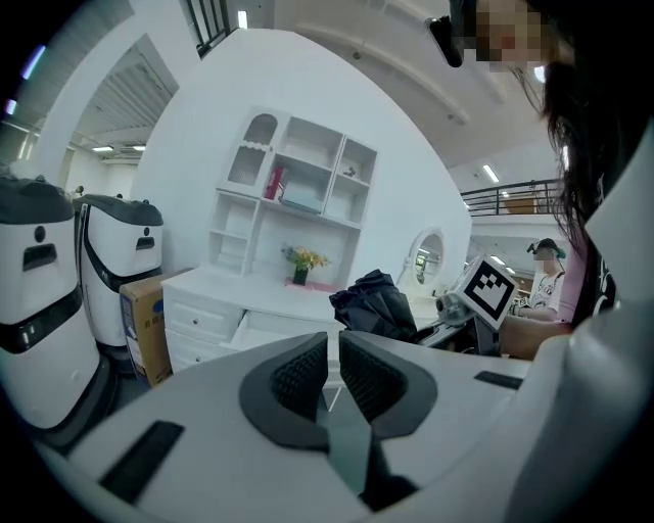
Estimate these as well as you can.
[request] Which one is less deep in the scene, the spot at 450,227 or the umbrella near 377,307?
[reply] The umbrella near 377,307.
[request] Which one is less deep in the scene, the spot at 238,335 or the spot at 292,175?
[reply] The spot at 238,335.
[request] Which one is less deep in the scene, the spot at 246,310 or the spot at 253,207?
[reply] The spot at 246,310.
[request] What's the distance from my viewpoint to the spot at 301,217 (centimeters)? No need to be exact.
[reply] Around 111 cm.
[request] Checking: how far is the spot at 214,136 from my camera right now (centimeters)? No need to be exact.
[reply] Around 83 cm.
